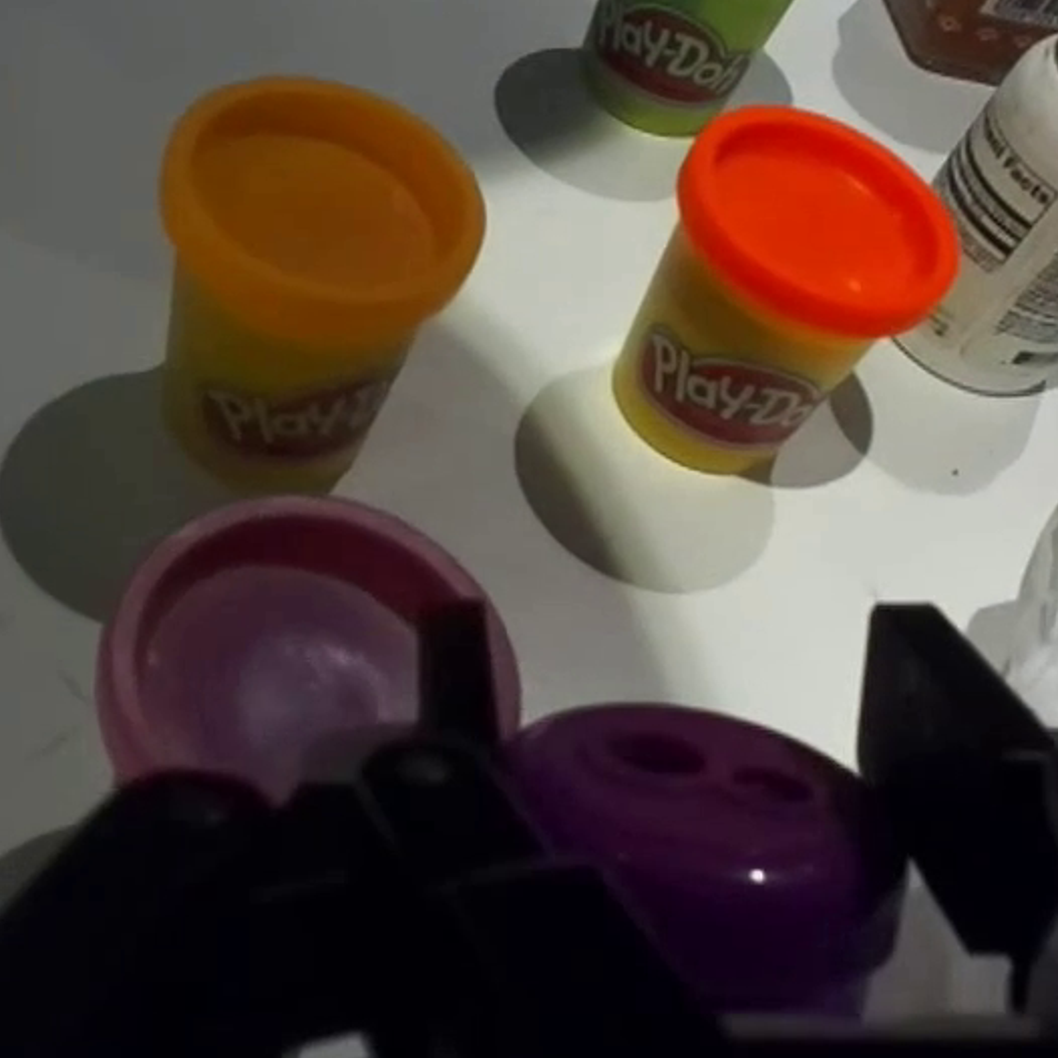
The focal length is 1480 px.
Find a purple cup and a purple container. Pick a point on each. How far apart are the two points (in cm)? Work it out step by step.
Purple cup: at (262, 630), depth: about 18.2 cm
Purple container: at (727, 827), depth: about 14.1 cm
Difference in the image plane: about 5.1 cm
Depth difference = 18.2 - 14.1 = 4.1 cm
Straight-line distance = sqrt(difference in the image plane^2 + depth difference^2) = sqrt(5.1^2 + 4.1^2) = 6.5 cm
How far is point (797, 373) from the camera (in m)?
0.257
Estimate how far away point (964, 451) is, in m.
0.308
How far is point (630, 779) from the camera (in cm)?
14.8
